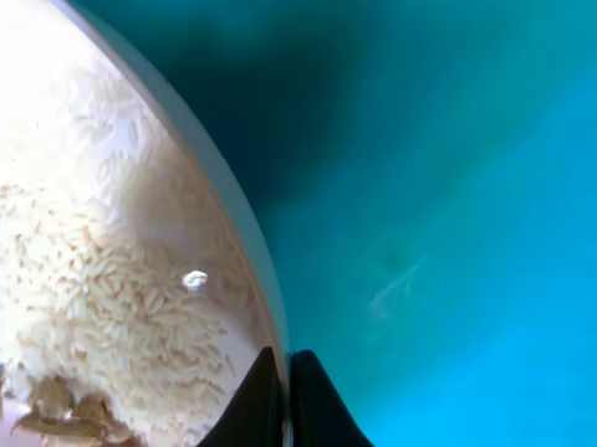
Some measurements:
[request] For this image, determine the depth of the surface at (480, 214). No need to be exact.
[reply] About 0.12 meters
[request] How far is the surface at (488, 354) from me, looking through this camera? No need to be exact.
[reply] About 0.14 meters
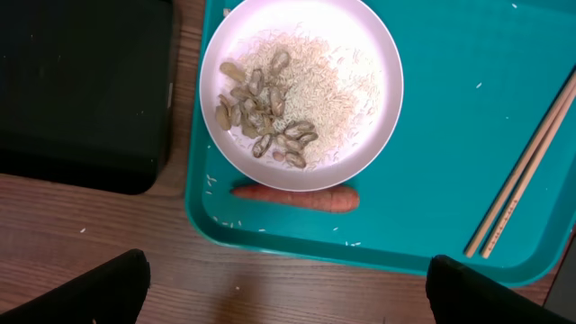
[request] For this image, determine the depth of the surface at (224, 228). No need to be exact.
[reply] About 0.32 meters
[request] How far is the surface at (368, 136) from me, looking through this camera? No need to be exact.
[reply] About 0.29 meters
